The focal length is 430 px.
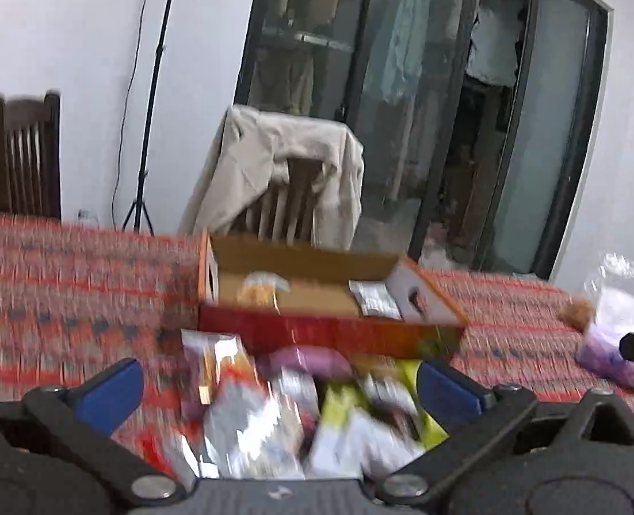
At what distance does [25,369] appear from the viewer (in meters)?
0.331

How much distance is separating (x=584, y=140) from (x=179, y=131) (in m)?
2.527

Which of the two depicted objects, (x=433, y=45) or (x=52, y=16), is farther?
(x=433, y=45)

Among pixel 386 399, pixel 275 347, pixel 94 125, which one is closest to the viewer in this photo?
pixel 386 399

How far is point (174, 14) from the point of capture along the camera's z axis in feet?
5.150

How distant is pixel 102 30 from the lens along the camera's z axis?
1212 millimetres

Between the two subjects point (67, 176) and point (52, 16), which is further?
point (67, 176)

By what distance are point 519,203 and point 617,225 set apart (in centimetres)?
73.7

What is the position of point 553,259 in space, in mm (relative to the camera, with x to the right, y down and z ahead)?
(1683, 17, 2714)

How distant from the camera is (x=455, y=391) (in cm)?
11.1

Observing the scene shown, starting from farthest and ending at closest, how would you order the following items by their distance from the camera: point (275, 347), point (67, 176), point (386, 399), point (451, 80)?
point (451, 80), point (67, 176), point (275, 347), point (386, 399)

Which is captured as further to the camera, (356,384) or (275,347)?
(275,347)

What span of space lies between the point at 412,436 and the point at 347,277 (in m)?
0.334

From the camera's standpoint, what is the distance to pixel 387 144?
8.281 ft

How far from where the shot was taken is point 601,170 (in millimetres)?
2405

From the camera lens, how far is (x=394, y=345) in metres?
0.483

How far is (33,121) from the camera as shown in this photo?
34.20 inches

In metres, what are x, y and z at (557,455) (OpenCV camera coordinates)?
(0.044, 0.035, 0.062)

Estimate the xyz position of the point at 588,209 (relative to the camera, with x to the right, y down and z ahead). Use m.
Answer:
(1.872, -0.320, 2.504)

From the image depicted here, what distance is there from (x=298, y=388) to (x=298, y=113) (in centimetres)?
197.4

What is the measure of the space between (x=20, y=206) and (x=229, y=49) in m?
1.266

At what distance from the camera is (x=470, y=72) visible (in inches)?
110.09

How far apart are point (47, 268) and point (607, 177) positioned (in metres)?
3.050
